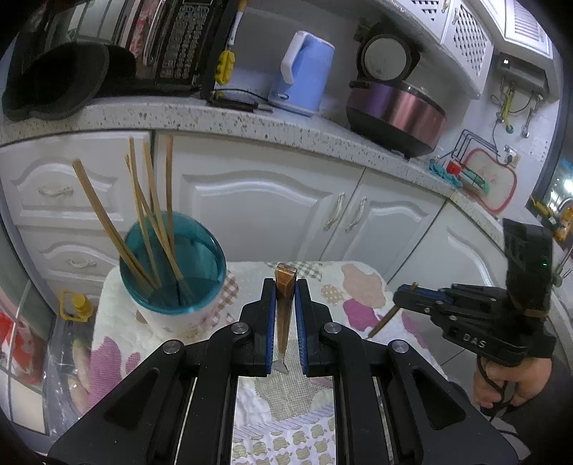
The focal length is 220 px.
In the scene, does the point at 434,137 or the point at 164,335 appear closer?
the point at 164,335

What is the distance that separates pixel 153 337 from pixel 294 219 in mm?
376

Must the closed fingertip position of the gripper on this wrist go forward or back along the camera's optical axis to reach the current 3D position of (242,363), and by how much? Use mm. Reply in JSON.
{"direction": "back", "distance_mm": 63}

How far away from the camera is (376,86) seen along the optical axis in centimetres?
50.0

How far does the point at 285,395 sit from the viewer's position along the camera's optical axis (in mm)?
237

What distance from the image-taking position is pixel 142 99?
27.5cm

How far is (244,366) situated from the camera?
6.7cm

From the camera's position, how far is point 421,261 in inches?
29.63

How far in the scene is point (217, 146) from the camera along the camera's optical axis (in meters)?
0.35

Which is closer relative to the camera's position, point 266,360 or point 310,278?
point 266,360

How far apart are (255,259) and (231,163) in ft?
0.85

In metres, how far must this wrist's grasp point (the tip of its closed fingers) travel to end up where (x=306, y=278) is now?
0.30

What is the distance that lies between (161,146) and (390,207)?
58.2cm

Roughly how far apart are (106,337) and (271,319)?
28.9 cm

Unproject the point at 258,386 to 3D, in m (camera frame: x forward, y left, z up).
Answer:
(0.238, 0.032, -0.200)

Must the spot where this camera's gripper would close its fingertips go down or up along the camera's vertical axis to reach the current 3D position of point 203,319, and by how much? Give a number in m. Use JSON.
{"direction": "down", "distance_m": 0.058}

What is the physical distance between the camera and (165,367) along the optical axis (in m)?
0.06

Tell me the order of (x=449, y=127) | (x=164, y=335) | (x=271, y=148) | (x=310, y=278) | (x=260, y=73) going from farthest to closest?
(x=449, y=127), (x=260, y=73), (x=310, y=278), (x=271, y=148), (x=164, y=335)

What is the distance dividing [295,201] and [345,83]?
0.61 meters

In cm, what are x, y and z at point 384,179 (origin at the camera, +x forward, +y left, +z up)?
(49.9, -25.4, 13.5)

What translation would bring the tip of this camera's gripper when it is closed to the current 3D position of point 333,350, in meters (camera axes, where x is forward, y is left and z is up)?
(-0.058, -0.019, -0.008)

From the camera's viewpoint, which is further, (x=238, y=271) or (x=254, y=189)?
(x=254, y=189)

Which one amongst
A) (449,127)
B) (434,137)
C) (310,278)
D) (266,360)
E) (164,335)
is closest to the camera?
(266,360)

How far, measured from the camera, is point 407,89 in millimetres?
429

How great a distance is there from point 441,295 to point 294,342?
8.76 inches

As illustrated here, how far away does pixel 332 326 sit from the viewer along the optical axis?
3.16 inches

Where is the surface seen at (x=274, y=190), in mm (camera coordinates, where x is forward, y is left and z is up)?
(442, 17, 87)
